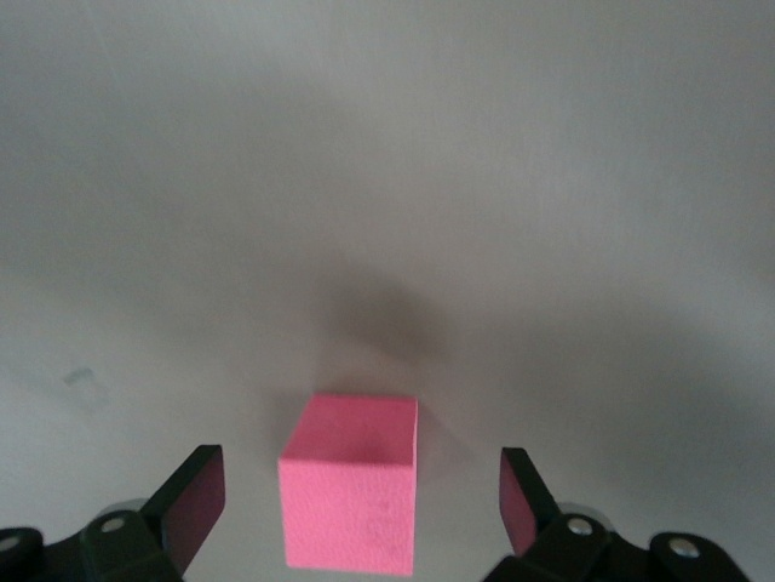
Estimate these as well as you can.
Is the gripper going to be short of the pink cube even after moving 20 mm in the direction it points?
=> Yes.
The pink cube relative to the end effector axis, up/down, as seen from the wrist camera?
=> 23 mm down.
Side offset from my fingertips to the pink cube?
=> 7 mm left.
